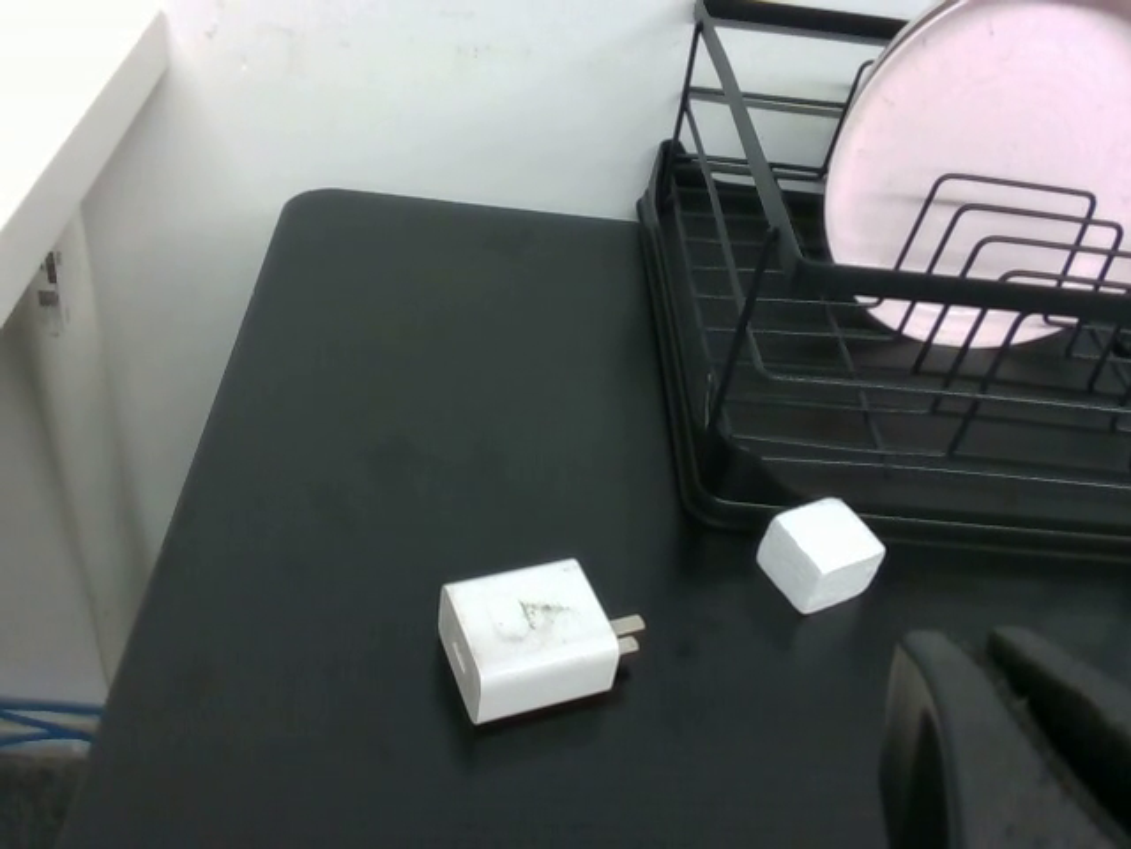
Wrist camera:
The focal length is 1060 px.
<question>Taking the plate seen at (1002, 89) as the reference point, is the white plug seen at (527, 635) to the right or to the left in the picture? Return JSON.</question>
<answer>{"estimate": "left"}</answer>
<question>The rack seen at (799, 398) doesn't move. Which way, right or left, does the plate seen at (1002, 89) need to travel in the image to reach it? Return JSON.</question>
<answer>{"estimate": "left"}</answer>
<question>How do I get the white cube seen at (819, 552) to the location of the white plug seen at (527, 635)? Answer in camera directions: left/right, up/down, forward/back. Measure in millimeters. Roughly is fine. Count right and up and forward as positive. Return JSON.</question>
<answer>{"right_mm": -115, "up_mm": -23, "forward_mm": -56}</answer>
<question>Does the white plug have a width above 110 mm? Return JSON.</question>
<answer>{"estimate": false}</answer>
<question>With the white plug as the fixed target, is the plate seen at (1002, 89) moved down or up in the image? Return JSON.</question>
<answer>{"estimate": "down"}</answer>
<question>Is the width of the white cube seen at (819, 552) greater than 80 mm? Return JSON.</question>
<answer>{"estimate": false}</answer>
